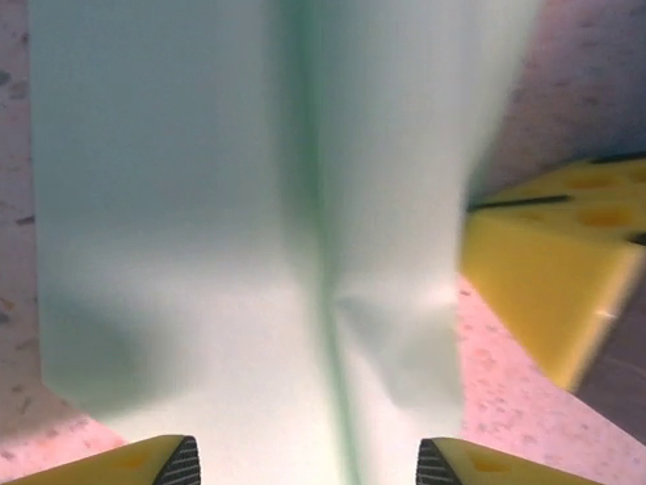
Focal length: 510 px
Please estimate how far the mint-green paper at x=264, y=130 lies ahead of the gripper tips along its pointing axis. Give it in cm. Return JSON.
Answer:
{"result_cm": 2.6}
